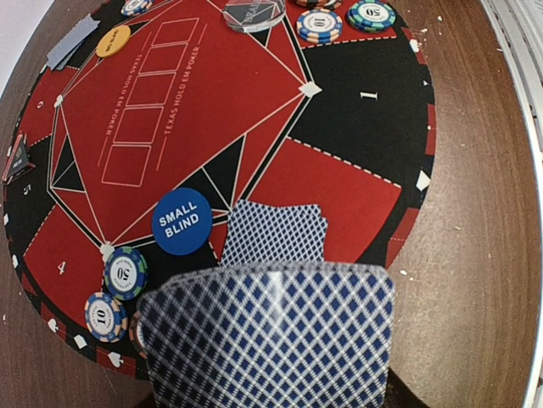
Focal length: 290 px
Question: Hey, which is nearer the camera, the spot at pixel column 184, row 339 or the spot at pixel column 495, row 316?
Answer: spot at pixel column 184, row 339

Question: Hey, which is nearer the camera, the spot at pixel column 150, row 230 or the spot at pixel column 293, row 326?
Answer: spot at pixel column 293, row 326

Question: Hey, which is nearer the camera, the spot at pixel column 108, row 142 or the spot at pixel column 515, row 143?
Answer: spot at pixel column 515, row 143

Question: Along the viewing direction, how far away is the blue small-blind button located at column 181, row 220 (centimetres)?
Answer: 19.4

Question: The spot at pixel column 64, row 301 — depth (centimetres)?
Answer: 20.0

Question: Could you work out the distance between the spot at pixel column 495, row 316 and the blue small-blind button located at column 181, row 220 (centimetres)?
Answer: 23.9

